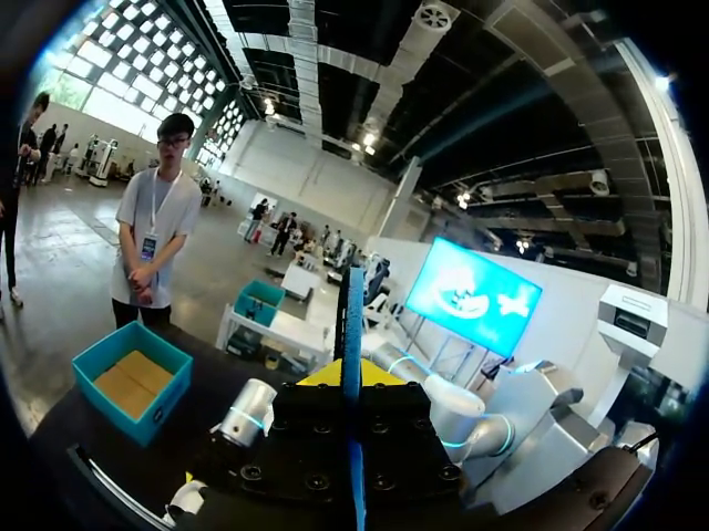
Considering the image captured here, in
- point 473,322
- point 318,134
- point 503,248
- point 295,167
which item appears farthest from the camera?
point 295,167

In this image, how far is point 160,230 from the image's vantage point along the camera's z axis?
2.770ft

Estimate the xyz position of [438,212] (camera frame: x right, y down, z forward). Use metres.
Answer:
(3.033, -2.068, 7.796)

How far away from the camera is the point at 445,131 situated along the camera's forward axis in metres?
4.487

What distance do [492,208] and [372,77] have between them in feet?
17.253

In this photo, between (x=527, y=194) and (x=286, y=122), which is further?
(x=286, y=122)

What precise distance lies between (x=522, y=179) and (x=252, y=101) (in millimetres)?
9291

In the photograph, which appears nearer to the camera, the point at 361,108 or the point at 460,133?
the point at 460,133

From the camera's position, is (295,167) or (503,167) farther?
(295,167)

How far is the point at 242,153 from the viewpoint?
7.604 meters

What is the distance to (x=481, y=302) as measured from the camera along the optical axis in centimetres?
166.9

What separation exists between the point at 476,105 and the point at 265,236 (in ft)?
22.731

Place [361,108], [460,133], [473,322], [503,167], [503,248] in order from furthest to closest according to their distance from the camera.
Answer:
1. [503,248]
2. [361,108]
3. [503,167]
4. [460,133]
5. [473,322]

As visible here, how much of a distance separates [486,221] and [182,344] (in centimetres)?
814.6

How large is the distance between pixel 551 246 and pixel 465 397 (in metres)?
6.992

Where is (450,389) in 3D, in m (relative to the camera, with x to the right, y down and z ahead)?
(0.192, 0.236, 0.392)

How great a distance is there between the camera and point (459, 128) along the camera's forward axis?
13.031ft

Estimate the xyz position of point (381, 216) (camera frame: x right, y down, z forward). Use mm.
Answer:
(1005, -1919, 8035)

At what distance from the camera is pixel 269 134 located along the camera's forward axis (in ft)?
24.915

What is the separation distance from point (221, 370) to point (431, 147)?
6254 millimetres

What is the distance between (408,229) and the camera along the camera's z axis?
25.898 ft

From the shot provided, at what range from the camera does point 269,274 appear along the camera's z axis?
5.048 metres

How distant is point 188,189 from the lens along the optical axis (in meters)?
0.936
